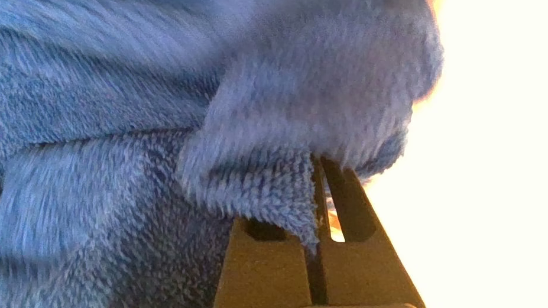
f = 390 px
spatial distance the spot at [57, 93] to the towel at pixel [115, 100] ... 2.2 cm
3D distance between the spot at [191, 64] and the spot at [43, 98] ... 5.9 cm
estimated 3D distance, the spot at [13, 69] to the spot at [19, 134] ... 2.6 cm
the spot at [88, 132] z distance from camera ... 14.4 cm
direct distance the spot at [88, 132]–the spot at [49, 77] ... 2.5 cm
